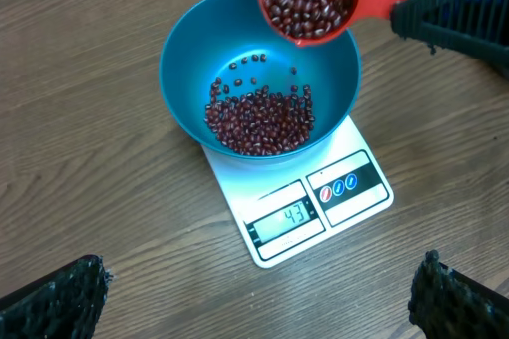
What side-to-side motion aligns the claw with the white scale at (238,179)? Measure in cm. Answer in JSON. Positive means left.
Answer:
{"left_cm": 2.5}
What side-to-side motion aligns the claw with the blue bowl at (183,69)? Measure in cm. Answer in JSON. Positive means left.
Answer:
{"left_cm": 7.5}
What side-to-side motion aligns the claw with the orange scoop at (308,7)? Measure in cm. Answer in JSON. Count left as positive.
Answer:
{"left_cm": -2.7}
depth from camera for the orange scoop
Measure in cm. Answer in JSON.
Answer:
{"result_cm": 19.1}
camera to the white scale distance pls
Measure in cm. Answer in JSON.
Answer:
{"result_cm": 32.2}
